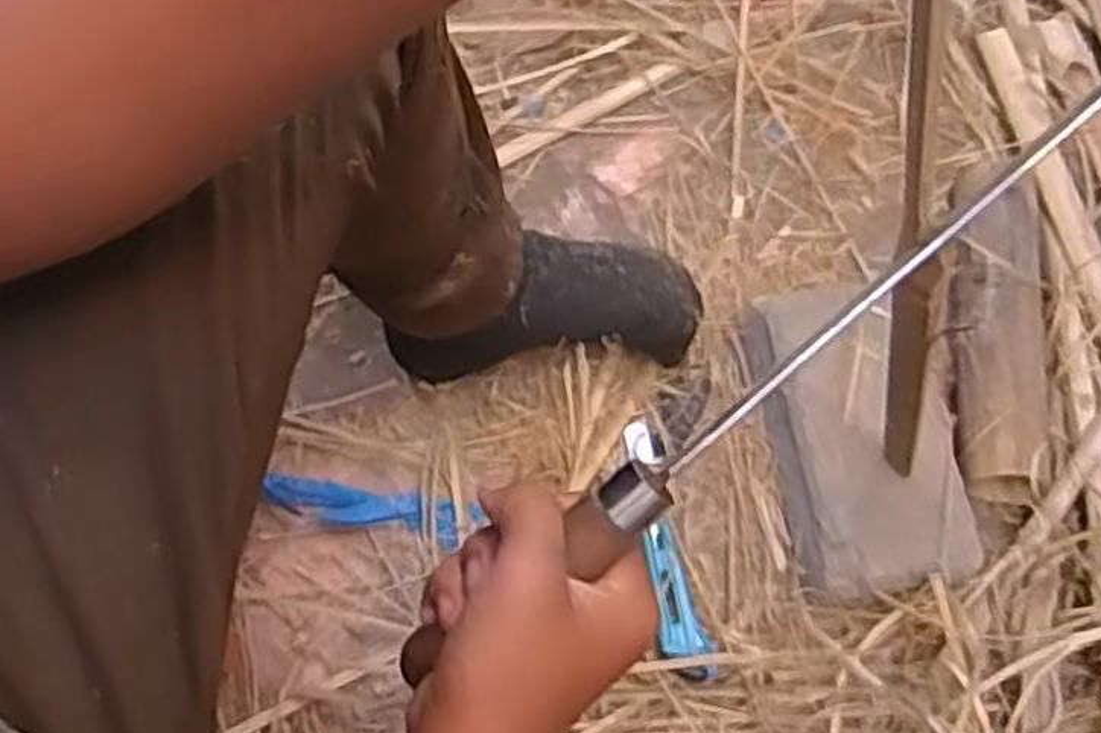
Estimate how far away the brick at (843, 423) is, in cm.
72.2
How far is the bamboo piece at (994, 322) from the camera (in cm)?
74.8
